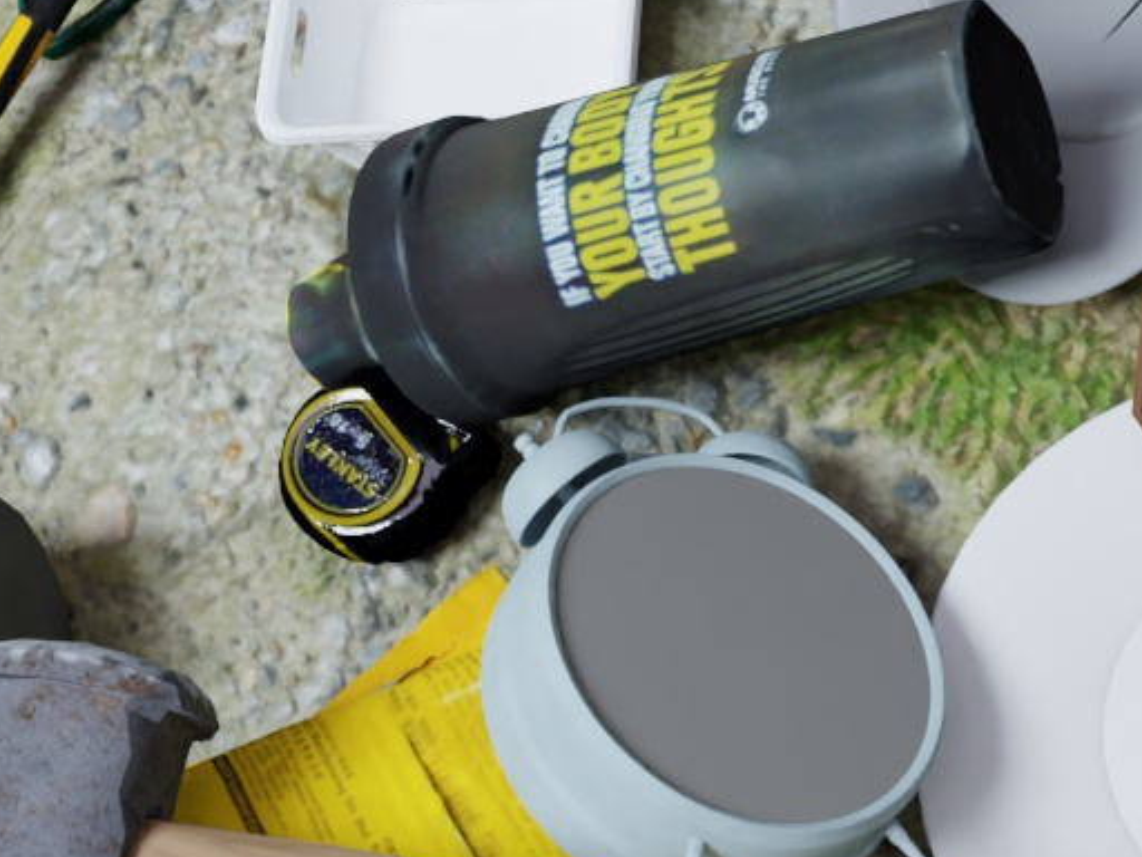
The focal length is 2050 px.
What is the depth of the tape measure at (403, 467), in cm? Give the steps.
Endpoints: (291, 419), (462, 518)
True size: about 6.2 cm
Apparent size = sqrt((462 - 291)^2 + (518 - 419)^2) = 198 px
Depth = focal length * true size / apparent size = 2050 * 6.2 / 198 = 64.2 cm
